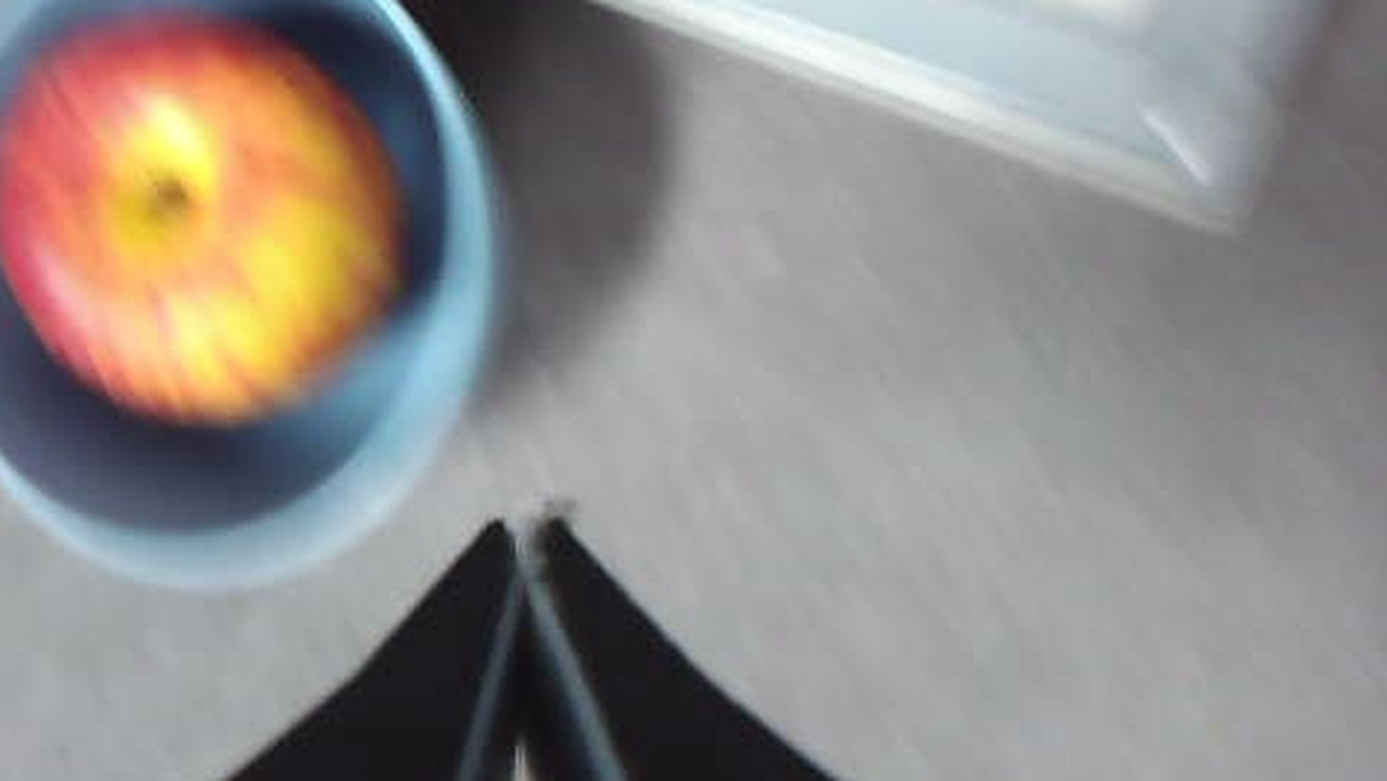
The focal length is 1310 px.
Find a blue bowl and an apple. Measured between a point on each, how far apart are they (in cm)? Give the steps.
Blue bowl: pixel (211, 508), depth: about 25.2 cm
Apple: pixel (193, 193), depth: about 23.9 cm
Offset across the image: about 5.9 cm
Depth offset = 25.2 - 23.9 = 1.3 cm
Straight-line distance = sqrt(offset across the image^2 + depth offset^2) = sqrt(5.9^2 + 1.3^2) = 6.0 cm
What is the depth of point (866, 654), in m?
0.252
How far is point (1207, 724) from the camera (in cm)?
23.3
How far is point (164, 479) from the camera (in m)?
0.260
